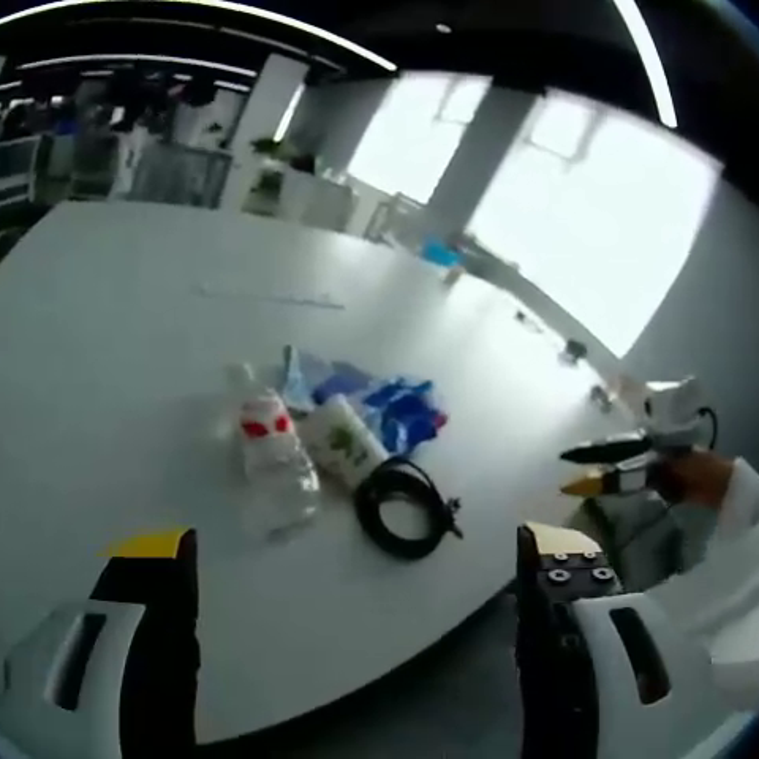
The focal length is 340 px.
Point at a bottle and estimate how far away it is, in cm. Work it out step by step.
Location: (280, 473)
Endpoints: (242, 451), (302, 444)
Size in pixels = sqrt((302 - 242)^2 + (451 - 444)^2) = 60 px
Physical size: about 5.4 cm
Depth = focal length * physical size / size in pixels = 340 * 5.4 / 60 = 30.6 cm
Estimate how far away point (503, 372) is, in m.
0.788
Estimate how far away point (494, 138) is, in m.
2.187
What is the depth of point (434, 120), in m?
2.707
